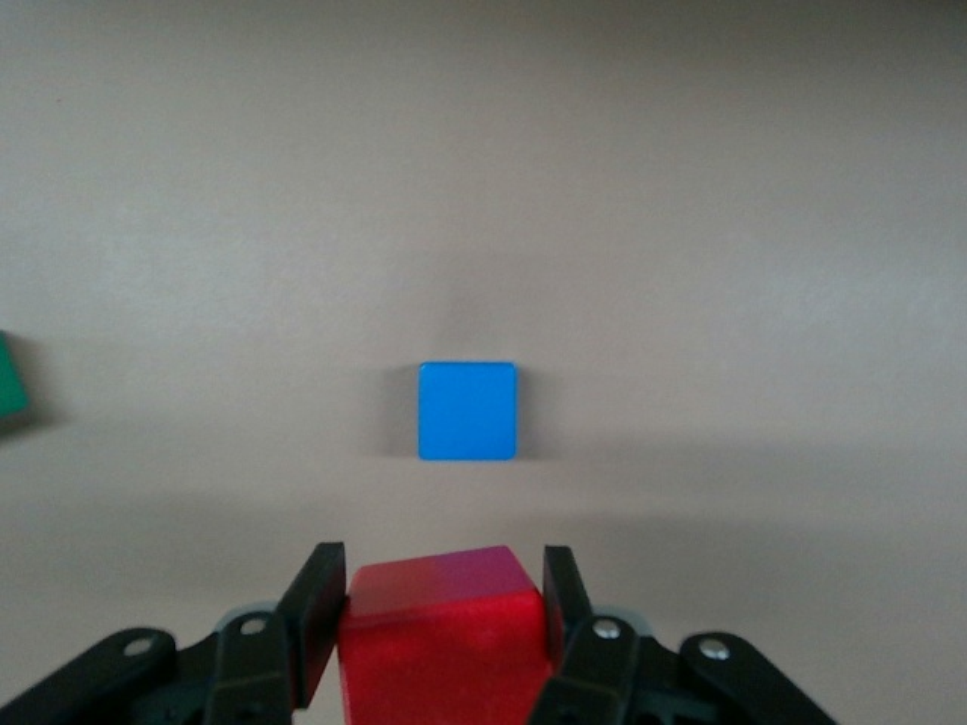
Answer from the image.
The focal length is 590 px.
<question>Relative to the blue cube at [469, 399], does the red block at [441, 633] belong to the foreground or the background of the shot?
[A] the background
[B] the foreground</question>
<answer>B</answer>
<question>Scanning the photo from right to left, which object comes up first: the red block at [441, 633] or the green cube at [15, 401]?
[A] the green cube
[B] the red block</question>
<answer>B</answer>
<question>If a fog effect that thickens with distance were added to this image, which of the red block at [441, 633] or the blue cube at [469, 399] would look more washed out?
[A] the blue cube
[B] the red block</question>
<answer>A</answer>
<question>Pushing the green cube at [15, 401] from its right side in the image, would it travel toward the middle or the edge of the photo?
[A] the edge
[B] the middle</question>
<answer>A</answer>
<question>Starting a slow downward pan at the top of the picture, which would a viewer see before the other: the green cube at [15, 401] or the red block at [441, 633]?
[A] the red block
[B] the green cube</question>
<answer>B</answer>
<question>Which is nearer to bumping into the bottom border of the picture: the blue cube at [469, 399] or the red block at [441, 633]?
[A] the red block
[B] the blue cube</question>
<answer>A</answer>
